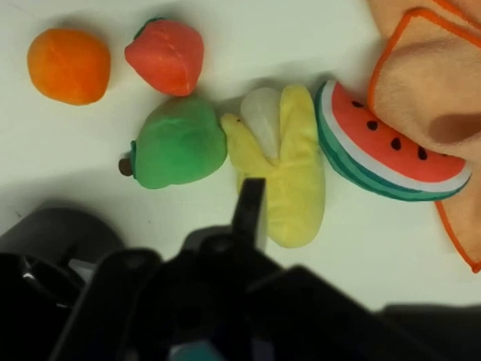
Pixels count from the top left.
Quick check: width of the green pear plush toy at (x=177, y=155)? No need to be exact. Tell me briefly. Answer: Somewhere near 6 cm.
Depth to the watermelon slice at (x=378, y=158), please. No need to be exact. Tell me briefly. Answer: Around 36 cm.
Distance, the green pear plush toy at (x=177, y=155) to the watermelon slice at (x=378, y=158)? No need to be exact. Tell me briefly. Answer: Roughly 14 cm.
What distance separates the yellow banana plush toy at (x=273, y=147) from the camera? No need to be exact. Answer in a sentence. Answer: I'd estimate 36 cm.
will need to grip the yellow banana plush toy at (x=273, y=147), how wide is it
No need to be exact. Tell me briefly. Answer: Something like 6 cm.
